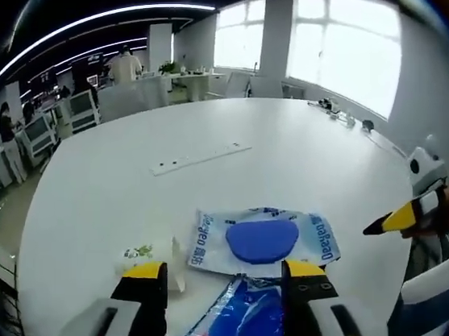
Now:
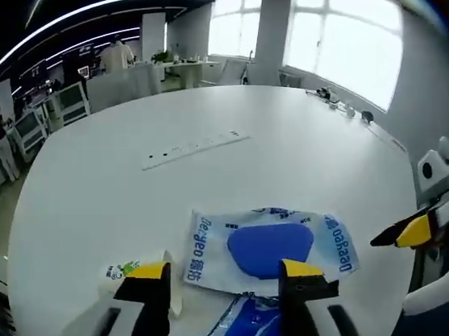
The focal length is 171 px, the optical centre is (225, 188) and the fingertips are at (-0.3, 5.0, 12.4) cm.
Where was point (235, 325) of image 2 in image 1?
[230, 304]
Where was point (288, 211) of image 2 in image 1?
[278, 210]
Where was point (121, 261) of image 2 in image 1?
[136, 245]
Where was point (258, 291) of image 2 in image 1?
[249, 273]
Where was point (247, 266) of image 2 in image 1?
[241, 253]
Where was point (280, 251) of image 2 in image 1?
[271, 243]
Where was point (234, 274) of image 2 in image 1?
[230, 260]
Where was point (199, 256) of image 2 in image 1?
[202, 245]
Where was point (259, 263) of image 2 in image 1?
[252, 252]
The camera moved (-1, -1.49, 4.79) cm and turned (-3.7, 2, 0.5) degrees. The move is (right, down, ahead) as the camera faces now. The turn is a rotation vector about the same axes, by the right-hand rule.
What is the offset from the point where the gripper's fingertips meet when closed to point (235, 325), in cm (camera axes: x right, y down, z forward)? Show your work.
In image 1: (230, 304)
Lens distortion: too large to triangulate
Depth ≈ 14.2 cm
Right of the camera ≈ 1.2 cm
Down from the camera ≈ 15.2 cm
From the fingertips = (right, down, depth) − fingertips = (1.2, 15.2, 14.2) − (-0.3, 5.0, 12.4) = (1.5, 10.2, 1.8) cm
Between the fingers? no
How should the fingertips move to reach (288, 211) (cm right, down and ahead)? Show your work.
In image 1: (278, 210)
Lens distortion: small
Corrected for the turn = (278, 210) rotated by (3.7, -2, -0.5) degrees = (271, 198)
Shift in x = 271 − 288 = -17 px
Pixels from centre = 271 − 225 = 46 px
Depth = (focal length × move right − pixels from centre × move ahead) ÷ shift = (171 × (-1) − 46 × 4.79) ÷ (-17) = (-171 − 220.34) ÷ (-17) = -391.34 ÷ (-17) = 23.0 cm
Right of the camera ≈ 9.0 cm
Down from the camera ≈ 3.3 cm
From the fingertips = (right, down, depth) − fingertips = (9.0, 3.3, 23.0) − (-0.3, 5.0, 12.4) = (9.3, -1.7, 10.6) cm
Between the fingers? no
